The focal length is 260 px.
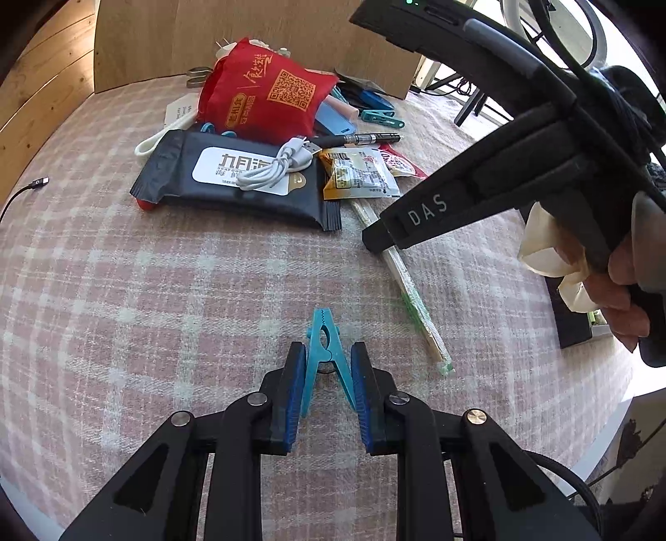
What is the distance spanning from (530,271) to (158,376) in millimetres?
341

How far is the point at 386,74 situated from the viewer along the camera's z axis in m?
0.28

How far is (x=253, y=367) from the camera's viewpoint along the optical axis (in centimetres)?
12.1

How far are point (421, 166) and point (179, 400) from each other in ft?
0.93

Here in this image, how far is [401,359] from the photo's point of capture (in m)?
0.14

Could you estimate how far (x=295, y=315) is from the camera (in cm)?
13.9

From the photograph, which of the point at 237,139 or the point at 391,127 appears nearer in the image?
the point at 237,139

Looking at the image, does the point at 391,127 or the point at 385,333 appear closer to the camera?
the point at 385,333

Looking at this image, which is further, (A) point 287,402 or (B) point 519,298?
(B) point 519,298

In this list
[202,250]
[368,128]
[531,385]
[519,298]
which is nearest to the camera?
[202,250]

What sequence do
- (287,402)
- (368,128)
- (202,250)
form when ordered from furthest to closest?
(368,128) > (202,250) > (287,402)

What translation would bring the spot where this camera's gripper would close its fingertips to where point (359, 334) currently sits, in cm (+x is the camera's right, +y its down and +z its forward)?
(1.8, -0.5, 1.4)

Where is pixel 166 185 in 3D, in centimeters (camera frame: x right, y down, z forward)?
(-9.8, -5.8, 12.4)

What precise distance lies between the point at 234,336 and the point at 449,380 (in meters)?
0.14

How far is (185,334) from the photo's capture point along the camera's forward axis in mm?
117

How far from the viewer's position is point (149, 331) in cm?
11.1

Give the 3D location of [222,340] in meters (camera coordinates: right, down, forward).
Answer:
(-0.055, 0.030, 0.122)

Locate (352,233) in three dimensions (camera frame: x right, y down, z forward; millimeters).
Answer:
(16, -33, 173)

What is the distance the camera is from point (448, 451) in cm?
6.1

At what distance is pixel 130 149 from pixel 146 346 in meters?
0.19

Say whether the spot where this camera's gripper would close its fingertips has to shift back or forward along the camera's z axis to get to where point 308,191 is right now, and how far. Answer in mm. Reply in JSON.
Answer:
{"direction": "forward", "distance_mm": 35}

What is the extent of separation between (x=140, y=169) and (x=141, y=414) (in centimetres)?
18.1

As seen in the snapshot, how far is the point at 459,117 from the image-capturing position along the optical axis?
322 millimetres

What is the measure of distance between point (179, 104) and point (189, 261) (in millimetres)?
202

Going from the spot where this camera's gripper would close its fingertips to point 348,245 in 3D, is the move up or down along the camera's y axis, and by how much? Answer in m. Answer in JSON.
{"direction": "up", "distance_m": 0.059}

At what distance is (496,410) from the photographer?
0.14 meters

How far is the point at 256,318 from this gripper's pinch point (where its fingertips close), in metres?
0.04
